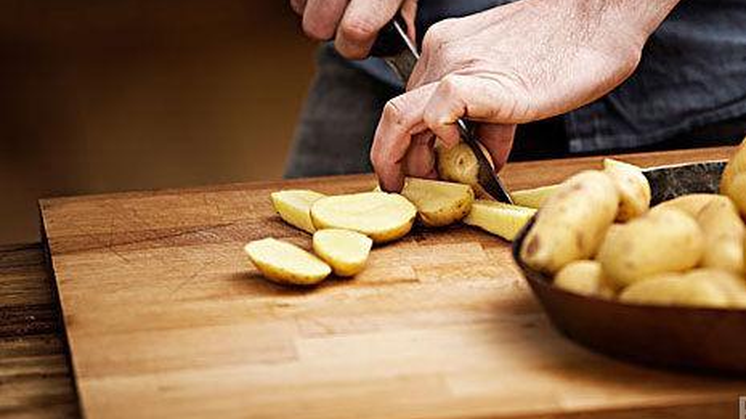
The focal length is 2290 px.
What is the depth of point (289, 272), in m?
1.44
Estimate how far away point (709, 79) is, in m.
1.81
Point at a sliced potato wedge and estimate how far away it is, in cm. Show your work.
Location: (366, 214)
Opposite edges: (310, 211), (416, 217)
Size in pixels = sqrt((416 - 310)^2 + (217 - 211)^2) = 106 px
Physical size ≈ 7.1 cm
Distance from the camera = focal length * physical size / size in pixels = 2290 * 7.1 / 106 = 153.4 cm
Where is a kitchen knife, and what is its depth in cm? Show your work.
Location: (403, 69)
Opposite edges: (384, 26), (510, 203)
Size in pixels = sqrt((510 - 384)^2 + (203 - 26)^2) = 217 px
Physical size ≈ 16.6 cm
Distance from the camera = focal length * physical size / size in pixels = 2290 * 16.6 / 217 = 175.2 cm
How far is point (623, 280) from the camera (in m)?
1.29
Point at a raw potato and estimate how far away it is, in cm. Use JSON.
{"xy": [698, 291], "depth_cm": 126.0}
